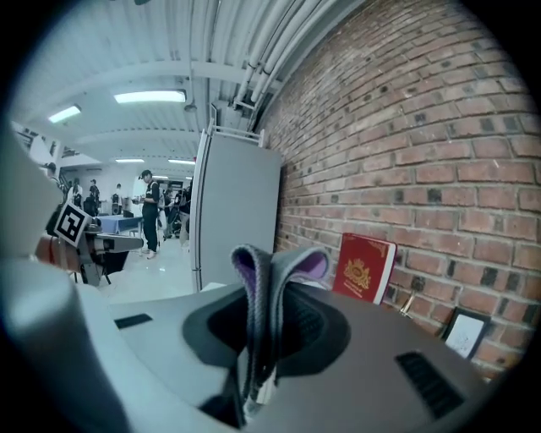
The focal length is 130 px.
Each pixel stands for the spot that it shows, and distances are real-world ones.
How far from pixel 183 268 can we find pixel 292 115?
2623 millimetres

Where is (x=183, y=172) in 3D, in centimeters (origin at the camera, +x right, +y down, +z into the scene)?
(-310.5, -160.3, 380.7)

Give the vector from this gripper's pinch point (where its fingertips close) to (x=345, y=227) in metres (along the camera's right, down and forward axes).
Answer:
(0.299, -0.016, 0.363)

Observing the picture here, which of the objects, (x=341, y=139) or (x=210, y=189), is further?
(x=210, y=189)

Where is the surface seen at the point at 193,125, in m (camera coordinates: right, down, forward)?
(-1.820, -2.143, 2.302)

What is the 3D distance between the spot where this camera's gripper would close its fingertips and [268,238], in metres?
0.791

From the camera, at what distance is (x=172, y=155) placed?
3.333 m

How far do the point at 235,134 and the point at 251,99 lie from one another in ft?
2.195

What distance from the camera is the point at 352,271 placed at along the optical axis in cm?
33.0

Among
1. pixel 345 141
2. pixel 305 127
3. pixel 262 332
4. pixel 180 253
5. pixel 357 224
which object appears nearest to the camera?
pixel 262 332

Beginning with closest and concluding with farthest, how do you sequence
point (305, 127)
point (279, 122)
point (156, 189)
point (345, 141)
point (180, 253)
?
point (345, 141)
point (305, 127)
point (279, 122)
point (156, 189)
point (180, 253)

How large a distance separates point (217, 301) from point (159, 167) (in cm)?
544.5

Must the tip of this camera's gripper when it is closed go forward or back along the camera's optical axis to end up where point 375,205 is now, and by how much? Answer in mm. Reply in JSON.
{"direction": "forward", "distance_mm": 252}

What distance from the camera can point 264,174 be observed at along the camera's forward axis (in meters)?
0.835

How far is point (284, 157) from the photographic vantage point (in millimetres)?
991

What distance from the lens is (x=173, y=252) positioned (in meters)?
2.346

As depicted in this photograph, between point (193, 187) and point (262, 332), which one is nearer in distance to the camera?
point (262, 332)

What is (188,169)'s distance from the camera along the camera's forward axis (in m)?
3.803

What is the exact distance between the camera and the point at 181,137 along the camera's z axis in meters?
2.494

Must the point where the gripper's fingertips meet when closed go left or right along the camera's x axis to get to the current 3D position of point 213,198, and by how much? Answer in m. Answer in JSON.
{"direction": "left", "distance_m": 0.340}

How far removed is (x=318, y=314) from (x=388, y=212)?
16.99 inches

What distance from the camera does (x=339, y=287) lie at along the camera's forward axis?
0.373 metres

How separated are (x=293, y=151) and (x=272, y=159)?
0.169 m

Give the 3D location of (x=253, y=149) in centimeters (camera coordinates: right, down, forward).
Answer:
(-12.8, -45.6, 78.3)

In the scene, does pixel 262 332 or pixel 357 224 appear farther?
pixel 357 224

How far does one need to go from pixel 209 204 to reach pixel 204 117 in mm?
2660

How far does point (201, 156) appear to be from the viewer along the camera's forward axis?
64.1cm
